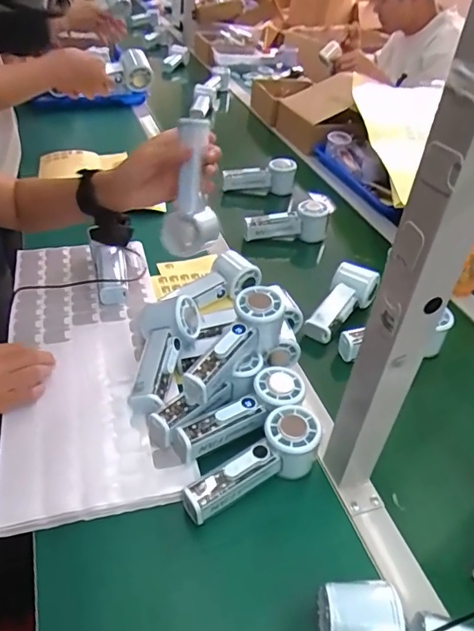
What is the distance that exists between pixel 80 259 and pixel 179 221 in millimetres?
315

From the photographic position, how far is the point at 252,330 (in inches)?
22.43

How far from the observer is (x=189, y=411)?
535mm

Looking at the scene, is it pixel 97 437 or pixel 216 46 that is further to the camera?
pixel 216 46

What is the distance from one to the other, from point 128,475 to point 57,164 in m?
0.863

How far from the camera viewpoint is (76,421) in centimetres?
55.4

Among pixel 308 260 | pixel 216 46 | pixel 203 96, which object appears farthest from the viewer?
pixel 216 46

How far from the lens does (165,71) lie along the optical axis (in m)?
1.942

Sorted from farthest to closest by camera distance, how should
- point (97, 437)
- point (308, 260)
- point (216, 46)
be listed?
point (216, 46)
point (308, 260)
point (97, 437)

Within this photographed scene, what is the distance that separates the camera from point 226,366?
0.542 meters

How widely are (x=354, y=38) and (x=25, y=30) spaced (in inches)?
69.36

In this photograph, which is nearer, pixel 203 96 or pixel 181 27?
pixel 203 96

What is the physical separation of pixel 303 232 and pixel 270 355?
0.382 meters

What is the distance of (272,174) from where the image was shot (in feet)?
3.558

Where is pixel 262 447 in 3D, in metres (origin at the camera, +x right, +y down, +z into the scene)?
(0.026, 0.133, 0.500)

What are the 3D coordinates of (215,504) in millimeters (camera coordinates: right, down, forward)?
(-21, 182, 477)

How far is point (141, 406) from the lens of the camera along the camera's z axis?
0.558 meters

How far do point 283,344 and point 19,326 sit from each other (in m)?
0.355

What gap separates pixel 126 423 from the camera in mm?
577

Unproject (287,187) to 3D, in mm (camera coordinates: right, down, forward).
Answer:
(112, -284, 1113)

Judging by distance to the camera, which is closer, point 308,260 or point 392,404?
point 392,404

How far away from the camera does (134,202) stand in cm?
62.6

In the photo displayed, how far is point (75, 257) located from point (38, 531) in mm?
484
